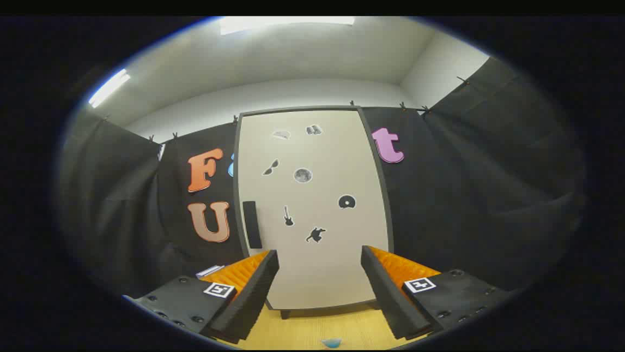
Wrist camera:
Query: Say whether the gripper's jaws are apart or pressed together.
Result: The gripper's jaws are apart.
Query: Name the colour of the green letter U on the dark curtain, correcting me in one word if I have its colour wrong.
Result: Orange
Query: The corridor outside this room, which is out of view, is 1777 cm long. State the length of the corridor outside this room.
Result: The corridor outside this room is 1777 cm long.
Query: Need to know the nearer one: the surface at (355,237) or the surface at (420,285). Reply in plain English.
Result: Comparing the surface at (355,237) with the surface at (420,285), the nearer to the camera is the surface at (420,285).
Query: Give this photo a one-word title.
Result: Stickers
